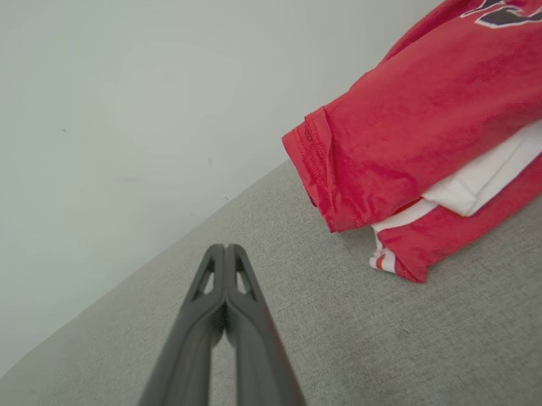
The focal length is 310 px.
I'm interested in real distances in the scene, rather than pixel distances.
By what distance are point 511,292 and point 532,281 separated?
10 mm

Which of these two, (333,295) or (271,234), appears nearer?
(333,295)

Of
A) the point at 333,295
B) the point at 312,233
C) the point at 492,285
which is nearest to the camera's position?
the point at 492,285

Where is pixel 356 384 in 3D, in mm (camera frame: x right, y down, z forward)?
(46, 97, 173)

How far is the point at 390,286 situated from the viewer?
0.666 feet

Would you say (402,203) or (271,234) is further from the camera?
(271,234)

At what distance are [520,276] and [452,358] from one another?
0.177 ft

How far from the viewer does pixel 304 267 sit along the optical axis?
0.839ft

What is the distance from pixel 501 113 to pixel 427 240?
75 mm

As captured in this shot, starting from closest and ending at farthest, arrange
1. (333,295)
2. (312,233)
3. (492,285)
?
(492,285) → (333,295) → (312,233)

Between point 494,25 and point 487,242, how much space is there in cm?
12.3

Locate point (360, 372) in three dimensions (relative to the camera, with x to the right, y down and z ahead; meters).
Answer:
(0.049, 0.092, 0.176)

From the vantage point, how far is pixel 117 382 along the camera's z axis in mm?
287

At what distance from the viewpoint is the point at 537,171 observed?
186mm

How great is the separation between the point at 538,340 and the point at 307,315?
0.390 ft

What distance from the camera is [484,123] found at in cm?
17.5

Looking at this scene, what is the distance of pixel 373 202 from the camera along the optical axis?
0.200 meters

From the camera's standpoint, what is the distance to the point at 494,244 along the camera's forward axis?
0.615 feet

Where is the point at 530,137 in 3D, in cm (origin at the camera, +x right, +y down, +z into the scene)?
(13.8, -3.5, 18.1)

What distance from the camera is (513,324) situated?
155mm

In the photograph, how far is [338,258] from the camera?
242 millimetres

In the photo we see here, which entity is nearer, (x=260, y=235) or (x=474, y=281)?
(x=474, y=281)

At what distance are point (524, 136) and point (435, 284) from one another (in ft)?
0.302
